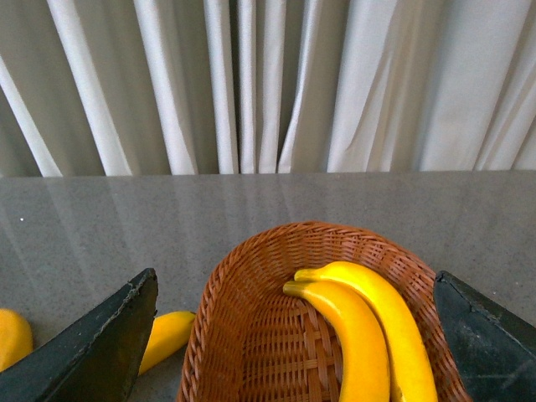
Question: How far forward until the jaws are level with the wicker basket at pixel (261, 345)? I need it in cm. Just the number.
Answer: 14.4

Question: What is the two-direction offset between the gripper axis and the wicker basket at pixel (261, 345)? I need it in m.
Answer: 0.015 left, 0.221 down

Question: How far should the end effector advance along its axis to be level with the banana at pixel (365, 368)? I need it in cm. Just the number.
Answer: 8.9

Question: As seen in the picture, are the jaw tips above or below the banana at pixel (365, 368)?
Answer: above

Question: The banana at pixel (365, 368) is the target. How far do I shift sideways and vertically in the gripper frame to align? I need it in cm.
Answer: 7.0 right, 17.6 down

